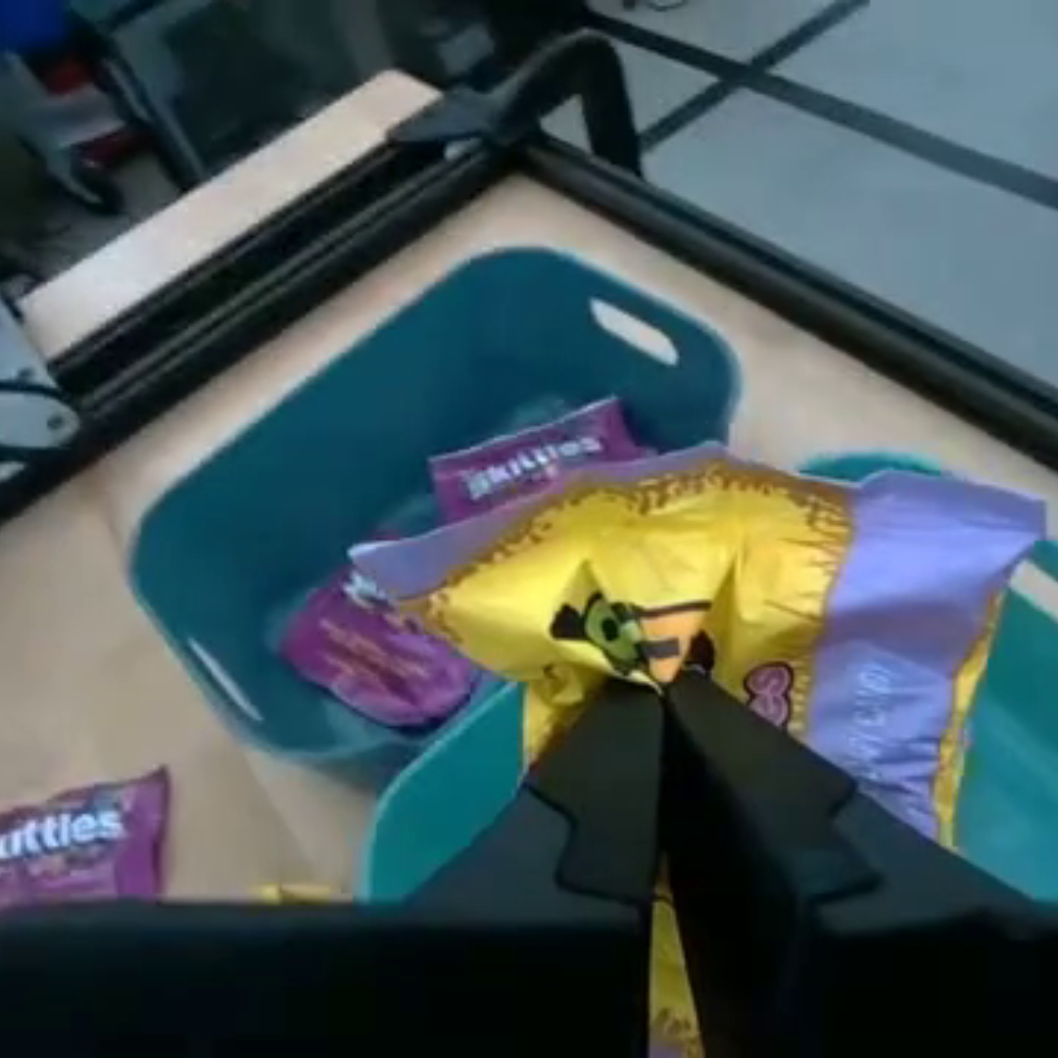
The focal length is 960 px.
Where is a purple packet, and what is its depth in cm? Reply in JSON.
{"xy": [515, 465], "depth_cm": 39.9}
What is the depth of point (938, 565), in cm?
11.1
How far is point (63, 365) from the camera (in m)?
0.521
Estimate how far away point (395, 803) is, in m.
0.256
